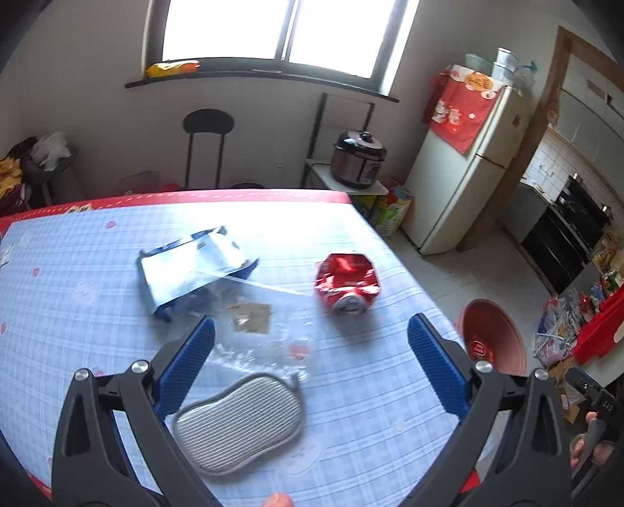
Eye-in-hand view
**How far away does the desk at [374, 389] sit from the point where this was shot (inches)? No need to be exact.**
Approx. 11 in.

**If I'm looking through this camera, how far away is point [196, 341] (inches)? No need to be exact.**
Approx. 3 in.

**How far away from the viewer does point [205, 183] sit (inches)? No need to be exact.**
Approx. 50 in.

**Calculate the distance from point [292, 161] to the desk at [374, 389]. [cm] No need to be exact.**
Approx. 137 cm.

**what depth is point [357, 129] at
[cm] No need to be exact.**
Approx. 138 cm.

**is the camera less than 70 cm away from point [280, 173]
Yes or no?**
No.

